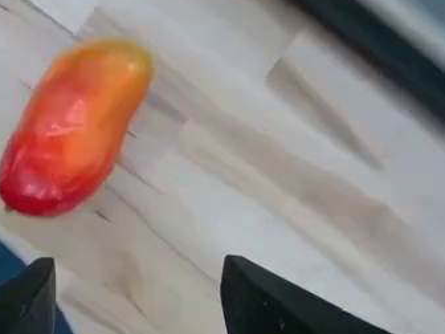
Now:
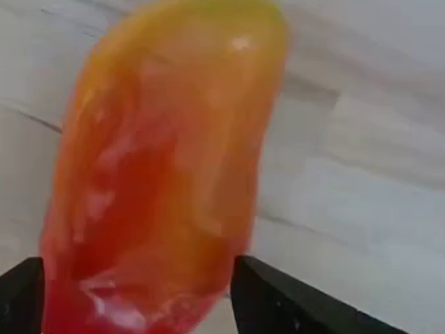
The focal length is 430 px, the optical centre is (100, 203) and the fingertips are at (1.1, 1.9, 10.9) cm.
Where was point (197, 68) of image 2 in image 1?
[106, 71]
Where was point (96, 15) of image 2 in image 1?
[72, 41]
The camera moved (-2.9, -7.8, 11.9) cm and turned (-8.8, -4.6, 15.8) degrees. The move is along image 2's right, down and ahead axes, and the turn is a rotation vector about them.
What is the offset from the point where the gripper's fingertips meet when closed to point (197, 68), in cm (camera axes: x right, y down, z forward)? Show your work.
Match in image 1: (106, 71)
Lens distortion: small
Without the rotation = (106, 71) rotated by (8.8, 4.6, -15.8) degrees = (94, -6)
Disparity in x = 94 - 197 = -103 px
Pixels from centre = 94 - 100 = -6 px
Depth = (focal length * move right - pixels from centre * move ahead) / disparity = (430 * (-2.9) - (-6) * 11.9) / (-103) = (-1247 - (-71.4)) / (-103) = -1175.6 / (-103) = 11.4 cm
Right of the camera = (x - centre x) * depth / focal length = (197 - 100) * 11.4 / 430 = 2.6 cm
Down from the camera = (y - centre y) * depth / focal length = (68 - 203) * 11.4 / 430 = -3.6 cm
From the fingertips = (right, down, depth) - fingertips = (2.6, -3.6, 11.4) - (1.1, 1.9, 10.9) = (1.5, -5.5, 0.5) cm
Between the fingers? no
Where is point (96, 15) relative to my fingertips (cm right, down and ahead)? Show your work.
Match in image 1: (72, 41)
Lens distortion: small
Without the rotation = (72, 41) rotated by (8.8, 4.6, -15.8) degrees = (50, -27)
Disparity in x = 50 - 96 = -46 px
Pixels from centre = 50 - 100 = -50 px
Depth = (focal length * move right - pixels from centre * move ahead) / disparity = (430 * (-2.9) - (-50) * 11.9) / (-46) = (-1247 - (-595)) / (-46) = -652 / (-46) = 14.2 cm
Right of the camera = (x - centre x) * depth / focal length = (96 - 100) * 14.2 / 430 = -0.1 cm
Down from the camera = (y - centre y) * depth / focal length = (15 - 203) * 14.2 / 430 = -6.2 cm
From the fingertips = (right, down, depth) - fingertips = (-0.1, -6.2, 14.2) - (1.1, 1.9, 10.9) = (-1.2, -8.1, 3.3) cm
Between the fingers? no
